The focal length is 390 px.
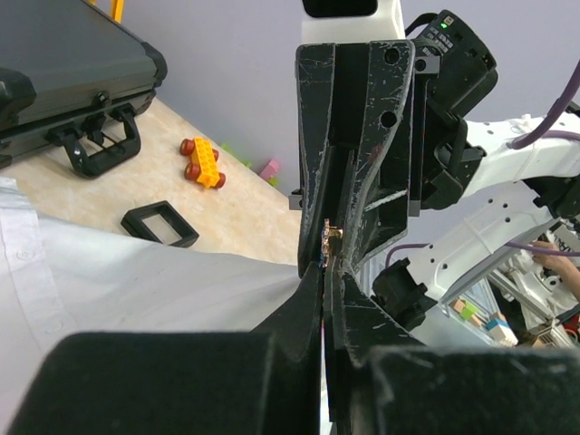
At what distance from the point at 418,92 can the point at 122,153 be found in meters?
0.467

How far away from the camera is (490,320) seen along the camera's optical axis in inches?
38.46

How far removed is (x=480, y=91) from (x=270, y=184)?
620mm

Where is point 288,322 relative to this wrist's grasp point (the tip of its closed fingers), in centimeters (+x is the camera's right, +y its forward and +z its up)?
(-1.6, -6.0, -0.4)

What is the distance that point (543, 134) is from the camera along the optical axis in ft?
1.200

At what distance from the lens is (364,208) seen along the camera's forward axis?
184 mm

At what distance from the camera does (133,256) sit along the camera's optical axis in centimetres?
47.7

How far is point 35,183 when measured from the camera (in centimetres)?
47.2

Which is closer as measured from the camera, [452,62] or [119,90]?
[452,62]

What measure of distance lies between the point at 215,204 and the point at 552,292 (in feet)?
4.595

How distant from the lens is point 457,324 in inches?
33.85

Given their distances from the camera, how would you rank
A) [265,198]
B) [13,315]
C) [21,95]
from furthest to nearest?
[265,198], [21,95], [13,315]

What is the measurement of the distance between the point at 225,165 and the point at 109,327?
0.418m

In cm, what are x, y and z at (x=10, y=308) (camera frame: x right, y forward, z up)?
(-23.7, 35.8, -7.8)

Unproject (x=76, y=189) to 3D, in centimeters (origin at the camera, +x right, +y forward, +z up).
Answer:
(-25.6, 49.9, 3.3)

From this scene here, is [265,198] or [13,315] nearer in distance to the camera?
[13,315]

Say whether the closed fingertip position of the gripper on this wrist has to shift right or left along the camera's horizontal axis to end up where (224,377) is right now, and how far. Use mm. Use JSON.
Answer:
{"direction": "left", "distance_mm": 21}

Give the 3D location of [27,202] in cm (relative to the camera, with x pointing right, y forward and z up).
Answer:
(-27.1, 43.4, 1.5)

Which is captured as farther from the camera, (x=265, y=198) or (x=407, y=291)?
(x=265, y=198)

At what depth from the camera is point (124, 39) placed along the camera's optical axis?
609 millimetres

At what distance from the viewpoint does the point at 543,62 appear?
67.3 centimetres

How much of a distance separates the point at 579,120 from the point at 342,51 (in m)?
0.353

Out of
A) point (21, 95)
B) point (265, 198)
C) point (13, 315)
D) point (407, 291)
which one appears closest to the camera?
point (13, 315)

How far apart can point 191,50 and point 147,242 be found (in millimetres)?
463

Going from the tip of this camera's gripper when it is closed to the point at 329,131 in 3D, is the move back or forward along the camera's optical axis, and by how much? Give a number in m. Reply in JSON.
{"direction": "forward", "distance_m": 0.045}

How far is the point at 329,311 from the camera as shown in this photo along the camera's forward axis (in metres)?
0.096

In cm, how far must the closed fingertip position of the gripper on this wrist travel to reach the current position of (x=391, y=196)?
7.5
